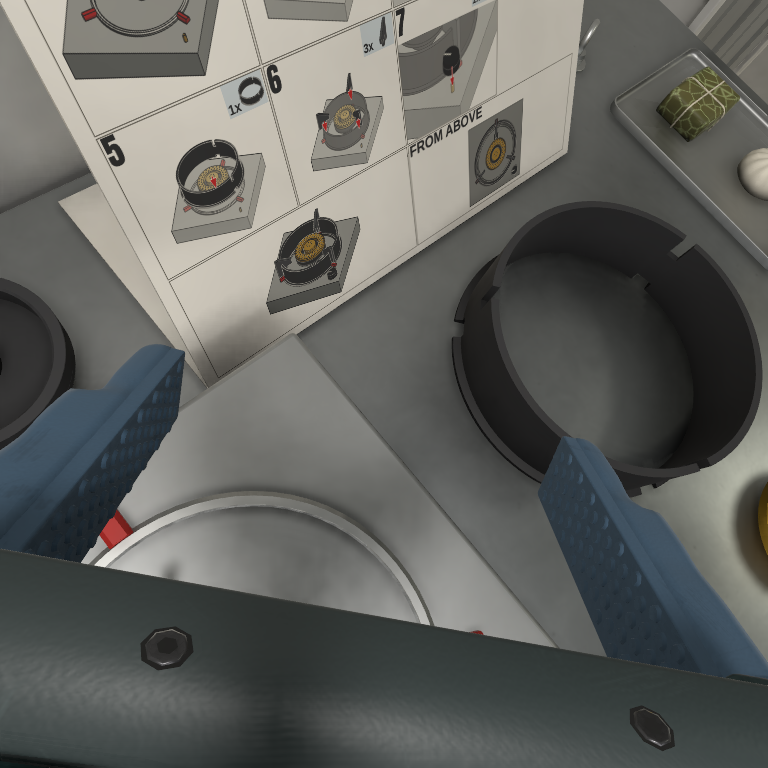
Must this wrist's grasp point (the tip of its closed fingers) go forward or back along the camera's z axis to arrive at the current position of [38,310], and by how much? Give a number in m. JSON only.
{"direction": "forward", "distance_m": 0.204}

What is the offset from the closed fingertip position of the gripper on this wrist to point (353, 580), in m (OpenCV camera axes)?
(-0.014, 0.100, 0.170)

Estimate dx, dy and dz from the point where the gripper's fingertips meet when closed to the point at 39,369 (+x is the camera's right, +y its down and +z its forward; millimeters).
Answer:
(-215, -20, 208)

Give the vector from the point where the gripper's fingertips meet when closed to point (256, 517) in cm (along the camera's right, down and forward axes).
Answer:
(-6.9, 6.4, 17.0)

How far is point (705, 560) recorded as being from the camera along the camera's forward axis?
18.08 inches

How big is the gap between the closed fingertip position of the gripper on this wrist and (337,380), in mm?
291

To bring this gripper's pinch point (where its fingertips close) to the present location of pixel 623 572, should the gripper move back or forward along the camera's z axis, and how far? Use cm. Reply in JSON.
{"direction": "back", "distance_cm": 4.0}

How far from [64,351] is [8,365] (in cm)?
3.9

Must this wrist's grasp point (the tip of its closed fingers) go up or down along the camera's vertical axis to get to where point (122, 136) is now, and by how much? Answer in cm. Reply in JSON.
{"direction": "up", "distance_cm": 13.6}

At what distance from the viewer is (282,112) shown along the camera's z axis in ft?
1.117

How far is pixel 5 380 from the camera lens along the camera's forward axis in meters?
0.354

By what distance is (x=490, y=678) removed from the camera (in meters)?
0.060

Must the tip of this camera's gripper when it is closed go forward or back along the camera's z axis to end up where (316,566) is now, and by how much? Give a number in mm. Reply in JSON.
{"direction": "forward", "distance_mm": 168}

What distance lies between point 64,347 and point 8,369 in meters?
0.040

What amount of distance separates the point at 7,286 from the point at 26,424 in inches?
3.63

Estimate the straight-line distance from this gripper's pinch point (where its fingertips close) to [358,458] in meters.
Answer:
0.198

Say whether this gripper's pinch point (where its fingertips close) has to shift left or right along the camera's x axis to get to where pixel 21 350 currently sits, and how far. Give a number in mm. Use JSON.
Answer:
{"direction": "left", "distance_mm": 227}

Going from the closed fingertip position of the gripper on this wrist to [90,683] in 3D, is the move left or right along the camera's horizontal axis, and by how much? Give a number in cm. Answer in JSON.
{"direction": "left", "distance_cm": 2.2}

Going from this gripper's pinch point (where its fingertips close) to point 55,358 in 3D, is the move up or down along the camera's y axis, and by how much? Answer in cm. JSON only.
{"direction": "up", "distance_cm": 2.7}

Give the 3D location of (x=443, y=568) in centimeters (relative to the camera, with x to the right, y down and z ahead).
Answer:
(3.5, 10.9, 33.6)
